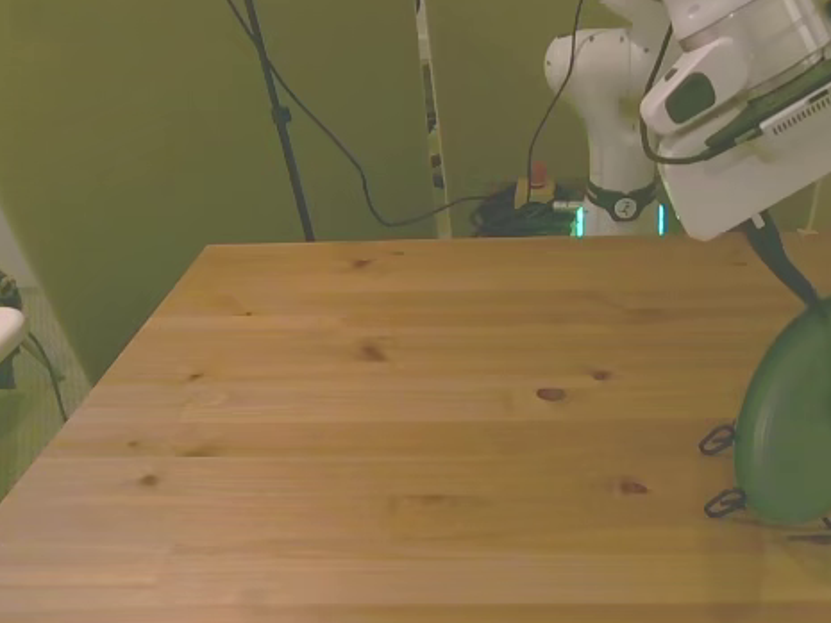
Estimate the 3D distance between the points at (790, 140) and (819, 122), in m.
0.020
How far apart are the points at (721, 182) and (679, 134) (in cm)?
4.7
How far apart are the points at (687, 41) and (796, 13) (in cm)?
6.6
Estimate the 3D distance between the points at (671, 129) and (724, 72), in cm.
4.5
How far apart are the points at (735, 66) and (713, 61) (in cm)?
1.3
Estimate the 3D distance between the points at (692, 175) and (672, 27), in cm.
9.5
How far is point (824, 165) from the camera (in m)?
0.451
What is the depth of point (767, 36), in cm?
40.3
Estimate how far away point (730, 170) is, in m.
0.456
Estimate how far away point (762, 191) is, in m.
0.459
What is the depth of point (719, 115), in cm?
43.6
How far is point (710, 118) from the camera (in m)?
0.438
